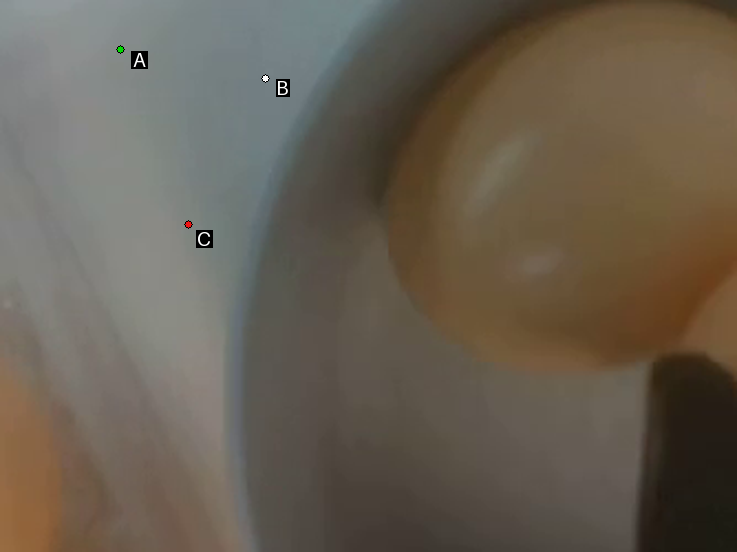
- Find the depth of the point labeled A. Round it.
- 19cm, roughly.
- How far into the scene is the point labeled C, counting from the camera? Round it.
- Close to 19cm.
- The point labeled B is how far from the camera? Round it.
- Its depth is about 20cm.
